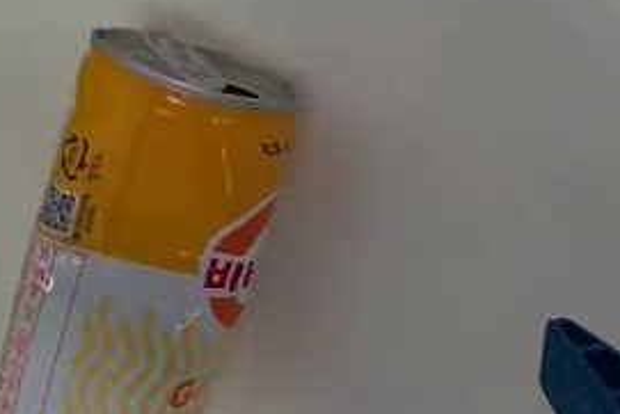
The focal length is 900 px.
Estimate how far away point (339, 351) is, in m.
0.223
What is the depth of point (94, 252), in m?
0.200
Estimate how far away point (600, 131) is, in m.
0.190
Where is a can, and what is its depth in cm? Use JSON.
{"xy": [131, 321], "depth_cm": 20.2}
